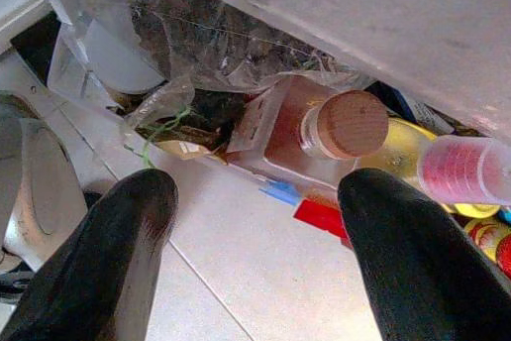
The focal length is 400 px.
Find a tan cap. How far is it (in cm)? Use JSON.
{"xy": [353, 117], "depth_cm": 19.0}
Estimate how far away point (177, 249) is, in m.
0.634
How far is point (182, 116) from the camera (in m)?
0.323
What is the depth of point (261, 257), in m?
0.639
